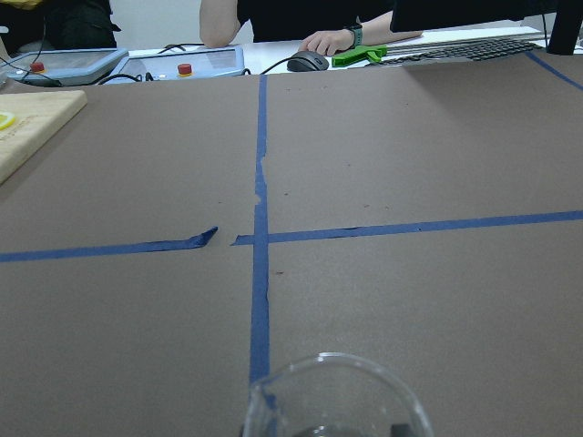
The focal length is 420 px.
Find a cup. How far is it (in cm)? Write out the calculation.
Location: (331, 393)
Edges: (250, 394), (414, 394)
Apparent span = 414 − 250 = 164 px
Actual span ≈ 7.7 cm
Distance from the camera = focal length × actual span / apparent span = 420 × 7.7 / 164 = 19.7 cm
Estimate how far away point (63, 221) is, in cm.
33.1
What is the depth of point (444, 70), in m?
0.61
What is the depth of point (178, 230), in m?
0.31
